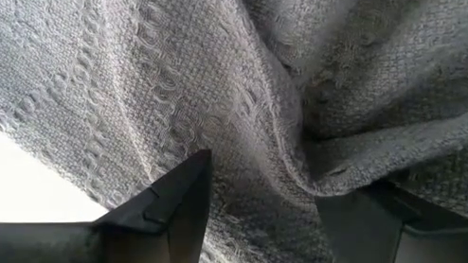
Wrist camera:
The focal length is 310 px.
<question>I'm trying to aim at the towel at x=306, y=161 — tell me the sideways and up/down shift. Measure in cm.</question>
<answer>right: 1.0, up: 1.1</answer>
